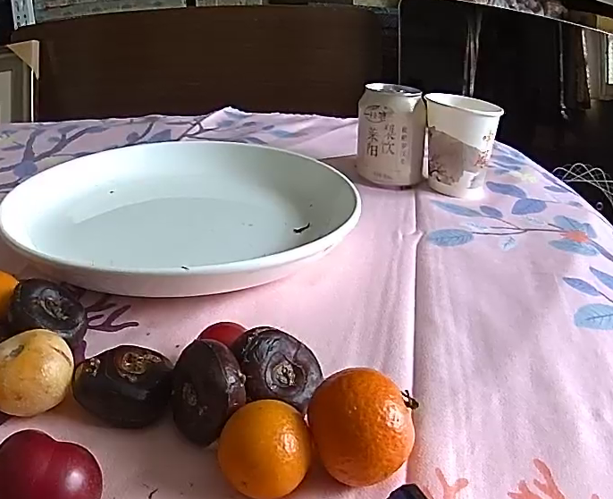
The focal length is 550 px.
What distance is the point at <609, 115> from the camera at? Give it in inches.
46.4

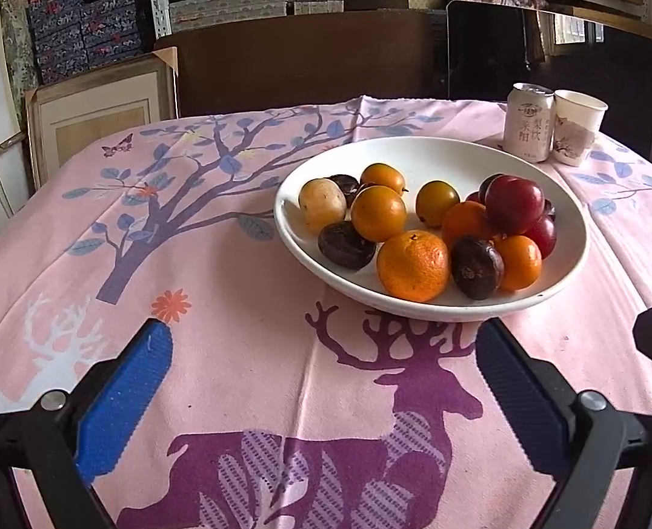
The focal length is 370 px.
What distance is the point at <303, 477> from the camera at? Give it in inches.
6.3

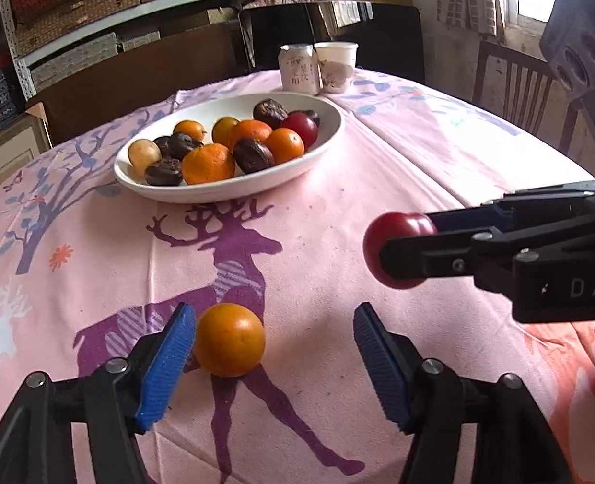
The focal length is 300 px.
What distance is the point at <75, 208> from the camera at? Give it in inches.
10.7

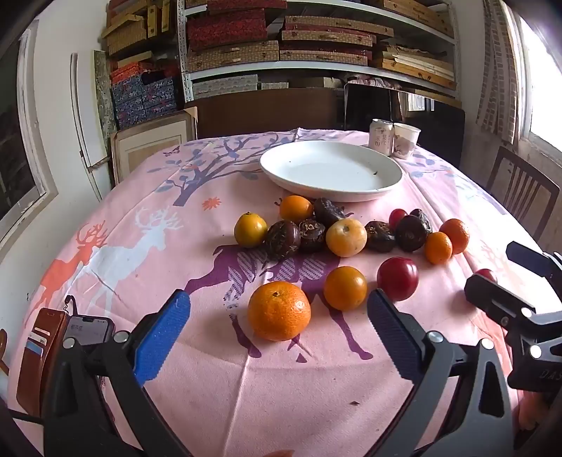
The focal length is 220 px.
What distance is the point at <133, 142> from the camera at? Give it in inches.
41.8

